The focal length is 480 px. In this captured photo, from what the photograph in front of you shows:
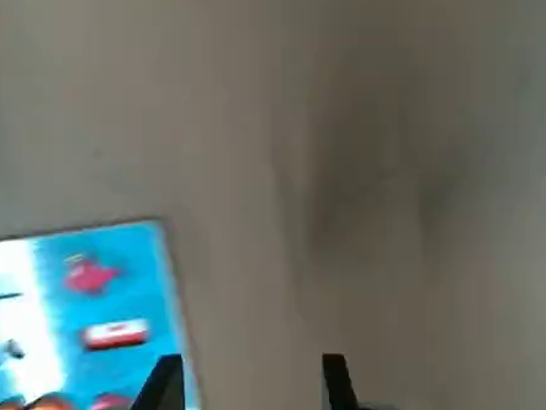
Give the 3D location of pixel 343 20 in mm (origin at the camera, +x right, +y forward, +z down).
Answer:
(31, 207, -80)

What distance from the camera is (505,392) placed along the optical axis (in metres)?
0.242

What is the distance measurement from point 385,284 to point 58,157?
0.165m

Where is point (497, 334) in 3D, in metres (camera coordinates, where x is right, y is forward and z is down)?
(0.112, 0.235, 0.064)

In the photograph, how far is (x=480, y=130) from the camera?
0.709 feet

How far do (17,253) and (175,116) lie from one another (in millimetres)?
100

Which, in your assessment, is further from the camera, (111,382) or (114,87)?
(111,382)

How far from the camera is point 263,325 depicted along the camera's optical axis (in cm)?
23.5

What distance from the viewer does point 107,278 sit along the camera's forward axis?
22.9cm

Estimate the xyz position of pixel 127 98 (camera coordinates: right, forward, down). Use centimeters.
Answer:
(-6.5, 21.5, -4.8)

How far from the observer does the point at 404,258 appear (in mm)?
228

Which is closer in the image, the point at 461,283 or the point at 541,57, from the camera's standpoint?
the point at 541,57

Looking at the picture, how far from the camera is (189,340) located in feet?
0.779

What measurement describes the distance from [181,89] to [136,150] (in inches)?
1.36

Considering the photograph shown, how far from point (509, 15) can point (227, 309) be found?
186mm

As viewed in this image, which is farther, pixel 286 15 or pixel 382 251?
pixel 382 251

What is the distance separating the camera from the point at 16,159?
22.1cm

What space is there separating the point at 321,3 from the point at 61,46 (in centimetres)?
11.6

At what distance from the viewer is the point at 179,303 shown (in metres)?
0.233

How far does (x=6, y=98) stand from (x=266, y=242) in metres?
0.135

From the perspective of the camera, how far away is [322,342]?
0.237 m
